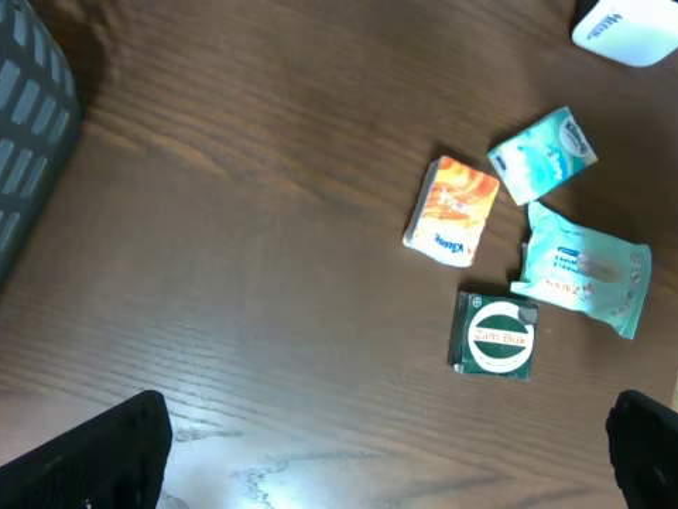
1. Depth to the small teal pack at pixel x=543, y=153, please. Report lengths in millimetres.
353 mm, roughly.
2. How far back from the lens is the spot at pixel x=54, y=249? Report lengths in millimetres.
337 mm or so.
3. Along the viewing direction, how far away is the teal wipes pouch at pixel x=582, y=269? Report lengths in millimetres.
The depth is 351 mm.
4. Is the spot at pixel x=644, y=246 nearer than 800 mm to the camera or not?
yes
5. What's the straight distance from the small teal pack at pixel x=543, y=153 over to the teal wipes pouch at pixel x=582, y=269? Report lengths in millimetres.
They're about 99 mm apart.
